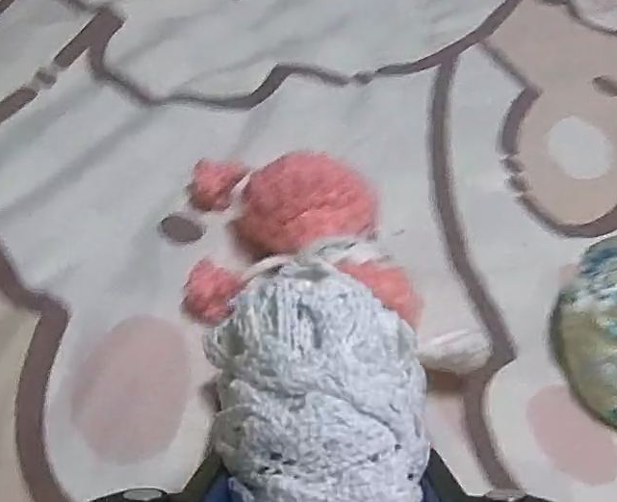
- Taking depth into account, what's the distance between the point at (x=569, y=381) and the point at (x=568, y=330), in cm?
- Around 2.2 centimetres.
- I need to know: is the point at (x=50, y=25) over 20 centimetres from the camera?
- Yes.
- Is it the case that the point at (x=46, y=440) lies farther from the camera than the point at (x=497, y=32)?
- No.
